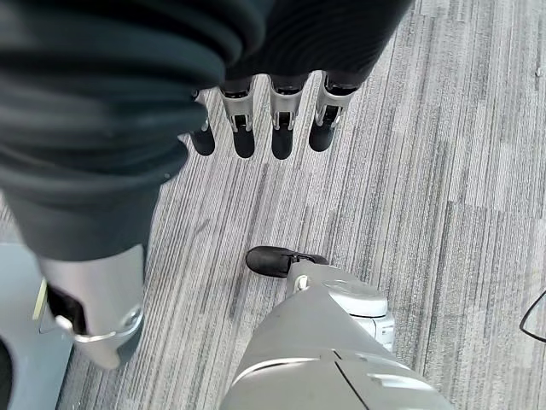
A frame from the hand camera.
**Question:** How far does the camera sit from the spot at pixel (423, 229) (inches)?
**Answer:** ~22.9 in

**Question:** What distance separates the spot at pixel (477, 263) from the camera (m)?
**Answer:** ~0.565 m

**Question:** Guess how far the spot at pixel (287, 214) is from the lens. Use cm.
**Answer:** ~59.6 cm

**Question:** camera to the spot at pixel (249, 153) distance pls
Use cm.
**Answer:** ~18.5 cm

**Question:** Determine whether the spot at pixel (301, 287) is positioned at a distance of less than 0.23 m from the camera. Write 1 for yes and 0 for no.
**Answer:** 0

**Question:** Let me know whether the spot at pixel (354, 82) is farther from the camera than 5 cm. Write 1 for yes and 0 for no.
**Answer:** 1

